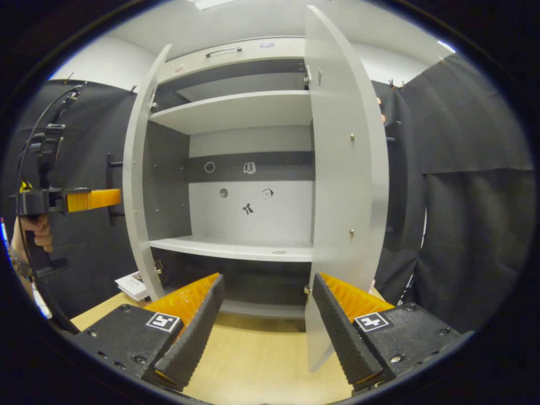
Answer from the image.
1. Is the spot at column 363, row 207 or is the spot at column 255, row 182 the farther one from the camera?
The spot at column 255, row 182, it's more distant.
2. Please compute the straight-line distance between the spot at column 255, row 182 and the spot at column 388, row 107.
roughly 908 millimeters
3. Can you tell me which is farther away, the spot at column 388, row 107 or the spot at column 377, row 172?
The spot at column 388, row 107, by depth.
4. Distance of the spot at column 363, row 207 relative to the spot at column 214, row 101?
That's roughly 450 millimeters.
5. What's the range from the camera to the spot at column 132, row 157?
The depth is 326 millimeters.
